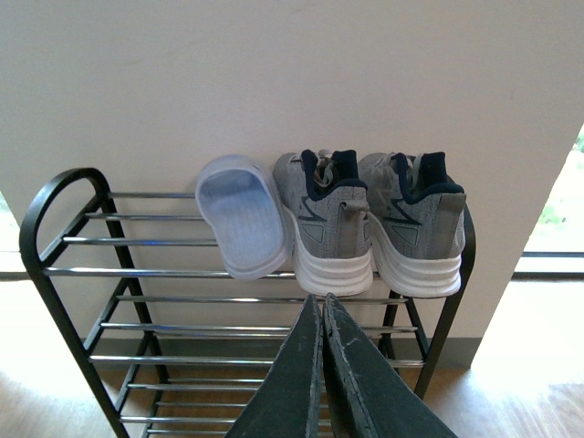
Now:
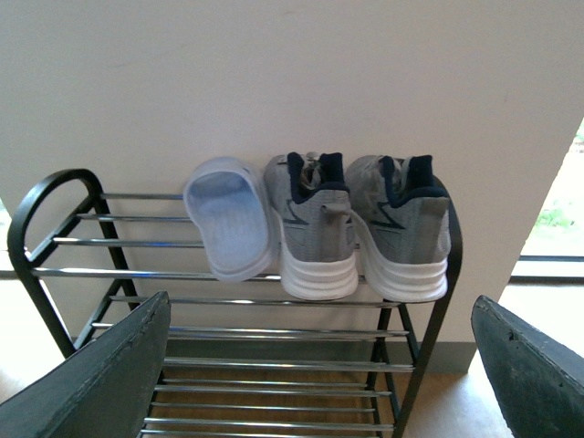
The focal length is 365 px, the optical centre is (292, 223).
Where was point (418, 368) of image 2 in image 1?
[428, 363]
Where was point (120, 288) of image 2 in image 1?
[127, 288]
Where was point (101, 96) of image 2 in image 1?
[109, 94]
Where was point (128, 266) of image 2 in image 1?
[134, 265]
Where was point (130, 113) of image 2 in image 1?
[138, 112]
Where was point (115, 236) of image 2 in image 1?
[122, 235]
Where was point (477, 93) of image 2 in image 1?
[484, 91]
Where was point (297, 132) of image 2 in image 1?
[305, 130]
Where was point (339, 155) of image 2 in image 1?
[353, 152]
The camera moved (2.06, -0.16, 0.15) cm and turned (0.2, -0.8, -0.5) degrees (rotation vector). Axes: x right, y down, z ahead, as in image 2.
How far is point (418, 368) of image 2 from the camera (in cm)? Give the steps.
Same point in image 1: (428, 363)
Lens distortion: small
Without the rotation = (428, 363) rotated by (-0.2, 0.8, 0.5) degrees = (433, 366)
Shift in x = 433 − 418 = 15 px
Pixels from centre = 433 − 292 = 141 px
Depth = (focal length × move right − pixels from centre × move ahead) ÷ shift = (365 × 2.06 − 141 × 0.15) ÷ 15 = (751.9 − 21.15) ÷ 15 = 730.75 ÷ 15 = 48.7 cm
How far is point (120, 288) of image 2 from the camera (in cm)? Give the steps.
Same point in image 1: (127, 288)
Lens distortion: small
Without the rotation = (127, 288) rotated by (-0.2, 0.8, 0.5) degrees = (132, 287)
Shift in x = 132 − 120 = 12 px
Pixels from centre = 132 − 292 = -160 px
Depth = (focal length × move right − pixels from centre × move ahead) ÷ shift = (365 × 2.06 − (-160) × 0.15) ÷ 12 = (751.9 − (-24)) ÷ 12 = 775.9 ÷ 12 = 64.7 cm
